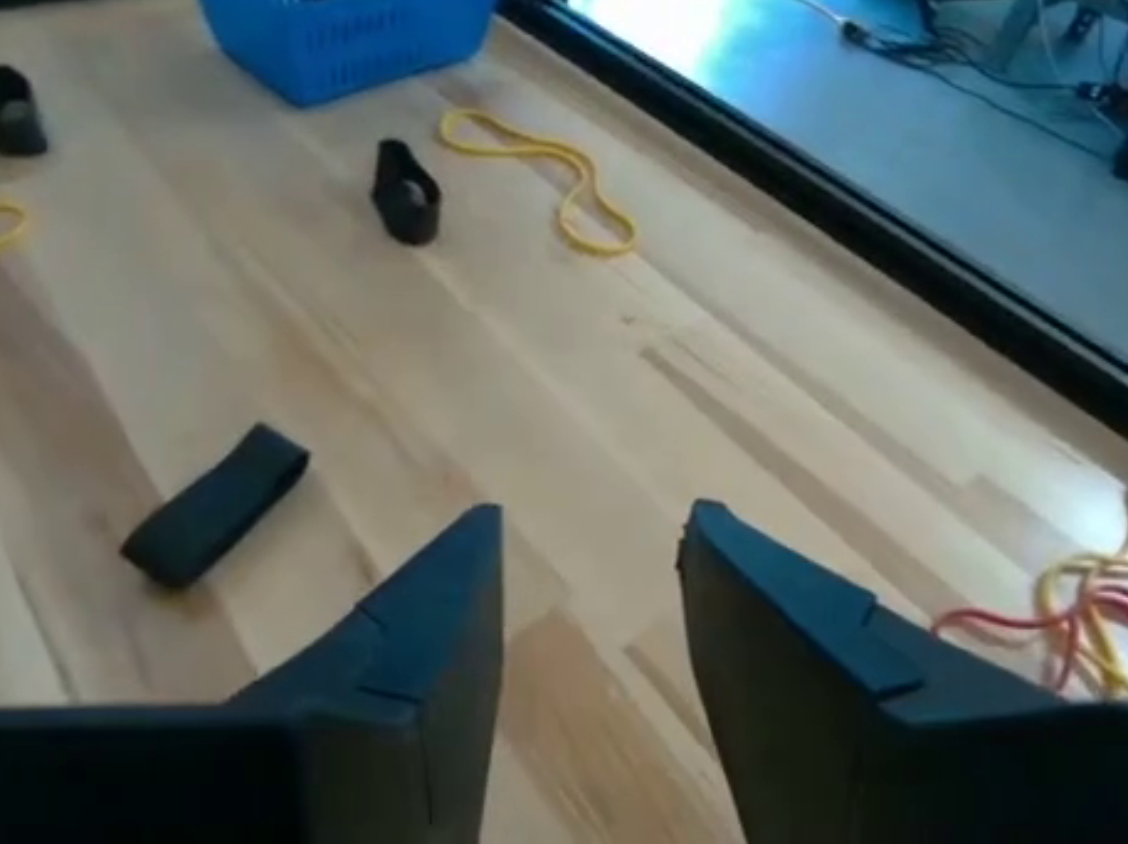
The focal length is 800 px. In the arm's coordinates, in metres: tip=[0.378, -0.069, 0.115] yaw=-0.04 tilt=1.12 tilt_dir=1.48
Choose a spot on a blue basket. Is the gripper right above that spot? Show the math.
Blue basket: at (322, 45)
Spot straight below the gripper: (522, 817)
Gap right in the picture: about -0.104 m
Gap up in the picture: about 0.336 m
Picture right, in the arm's axes = (cos(yaw), sin(yaw)) = (cos(-0.04), sin(-0.04)) = (0.999, -0.040)
Picture up, in the arm's axes = (-sin(yaw), cos(yaw)) = (0.040, 0.999)
Move = gap right * picture right + gap up * picture up = -0.104 * (0.999, -0.040) + 0.336 * (0.040, 0.999) = (-0.090, 0.340) m
New position = tip + move = (0.378, -0.069) + (-0.090, 0.340) = (0.288, 0.271) m
Length of the move = sqrt((-0.090)^2 + 0.340^2) = 0.352 m
Lined up (within 0.02 m)? 0.352 >= 0.02, so no
